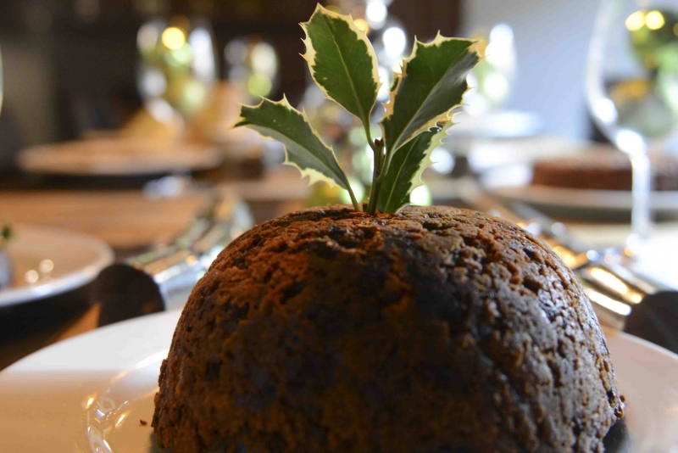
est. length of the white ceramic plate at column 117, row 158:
237 millimeters.
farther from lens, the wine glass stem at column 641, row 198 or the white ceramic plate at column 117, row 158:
The white ceramic plate.
